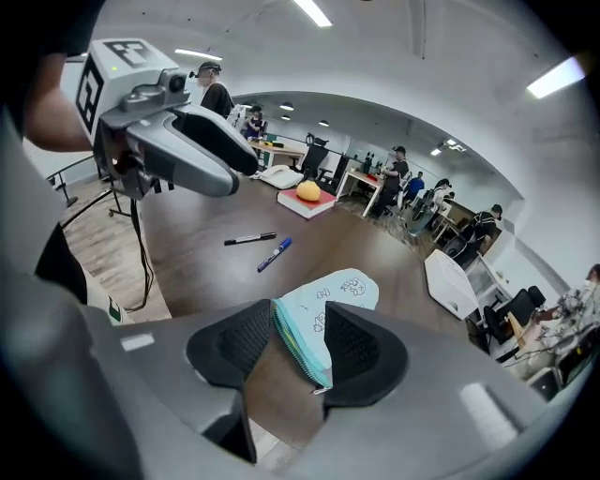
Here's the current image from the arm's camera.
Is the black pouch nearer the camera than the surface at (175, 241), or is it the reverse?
not found
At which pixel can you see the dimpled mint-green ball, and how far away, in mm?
not in frame
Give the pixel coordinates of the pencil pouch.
(326, 296)
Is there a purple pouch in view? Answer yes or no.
no
